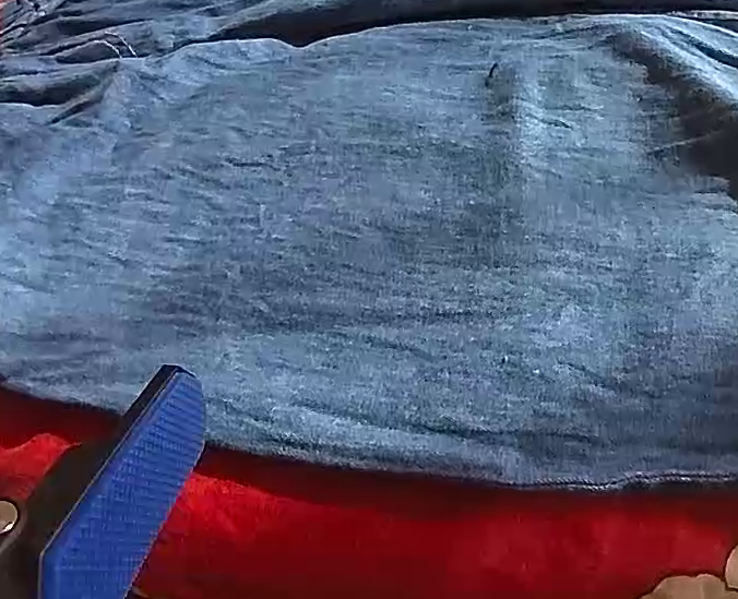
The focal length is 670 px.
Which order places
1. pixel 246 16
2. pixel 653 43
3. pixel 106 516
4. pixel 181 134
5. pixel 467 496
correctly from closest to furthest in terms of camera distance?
1. pixel 106 516
2. pixel 467 496
3. pixel 653 43
4. pixel 181 134
5. pixel 246 16

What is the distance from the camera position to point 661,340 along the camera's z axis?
0.16 meters

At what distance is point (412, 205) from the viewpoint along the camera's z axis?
0.21 m

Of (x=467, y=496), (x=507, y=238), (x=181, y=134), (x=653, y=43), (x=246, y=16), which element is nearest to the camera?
(x=467, y=496)

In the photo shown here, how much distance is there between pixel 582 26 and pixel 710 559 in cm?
20.2

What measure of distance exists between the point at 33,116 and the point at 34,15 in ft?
0.39

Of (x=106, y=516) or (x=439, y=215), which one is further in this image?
(x=439, y=215)

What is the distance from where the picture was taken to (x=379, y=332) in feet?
0.61

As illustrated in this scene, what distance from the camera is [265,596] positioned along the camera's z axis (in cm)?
17.9

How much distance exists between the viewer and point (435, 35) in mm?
262

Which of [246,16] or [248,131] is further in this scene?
[246,16]

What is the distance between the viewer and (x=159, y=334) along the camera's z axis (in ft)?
0.66

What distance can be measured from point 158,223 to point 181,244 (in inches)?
0.57

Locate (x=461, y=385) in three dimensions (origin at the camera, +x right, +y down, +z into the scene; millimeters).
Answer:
(23, 22, 171)

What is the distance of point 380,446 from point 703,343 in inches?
3.44

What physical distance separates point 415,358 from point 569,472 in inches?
2.00

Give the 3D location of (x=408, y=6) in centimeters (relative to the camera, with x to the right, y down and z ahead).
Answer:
(1.5, -12.6, 26.9)

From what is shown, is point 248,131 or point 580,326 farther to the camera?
point 248,131

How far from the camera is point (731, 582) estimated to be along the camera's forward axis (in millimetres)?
141

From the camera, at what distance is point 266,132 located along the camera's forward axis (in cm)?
23.7

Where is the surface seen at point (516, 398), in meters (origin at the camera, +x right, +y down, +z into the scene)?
(0.037, 0.026, 0.165)

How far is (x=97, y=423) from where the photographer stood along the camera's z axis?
19.8cm

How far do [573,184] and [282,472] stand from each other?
4.77 inches
